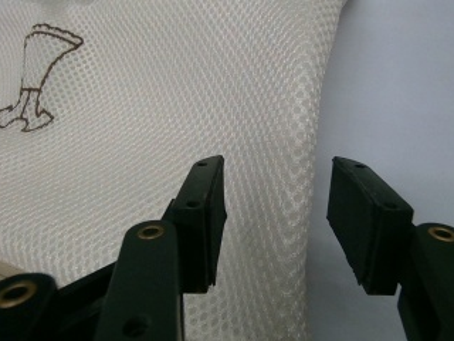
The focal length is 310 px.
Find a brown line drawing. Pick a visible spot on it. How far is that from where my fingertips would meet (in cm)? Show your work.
Where the fingertips would meet: pixel (275, 188), depth ≈ 11.2 cm
Brown line drawing: pixel (26, 111), depth ≈ 19.8 cm
Ahead = object depth − fingertip depth = 19.8 − 11.2 = 8.6 cm
Right of the fingertips ≈ -15.4 cm
Down from the fingertips ≈ -4.5 cm
Distance = √(ahead² + right² + down²) = √(8.6² + (-15.4)² + (-4.5)²) = 18.2 cm
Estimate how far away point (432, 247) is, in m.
0.065
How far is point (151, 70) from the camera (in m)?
0.191
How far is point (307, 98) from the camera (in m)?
0.130
